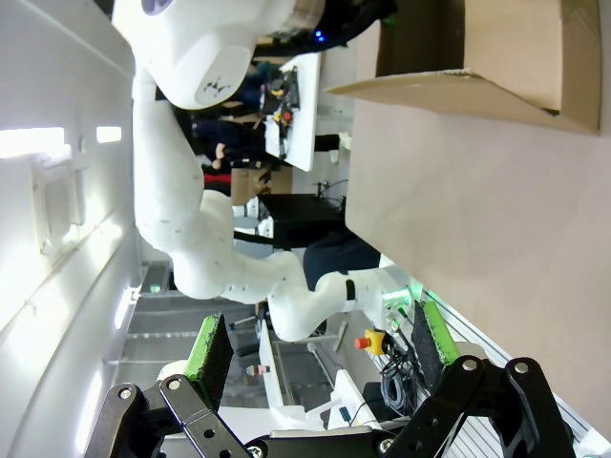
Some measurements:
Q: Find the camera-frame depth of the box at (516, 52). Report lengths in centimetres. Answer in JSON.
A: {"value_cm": 29.3}
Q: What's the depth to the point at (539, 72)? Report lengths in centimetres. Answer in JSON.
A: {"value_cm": 26.7}
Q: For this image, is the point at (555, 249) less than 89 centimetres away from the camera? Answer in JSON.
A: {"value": true}
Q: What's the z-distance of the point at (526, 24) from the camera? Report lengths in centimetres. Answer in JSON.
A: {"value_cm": 26.5}
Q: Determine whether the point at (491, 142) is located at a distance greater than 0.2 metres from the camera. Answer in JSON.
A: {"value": true}
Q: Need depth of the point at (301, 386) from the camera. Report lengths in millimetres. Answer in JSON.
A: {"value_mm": 3610}
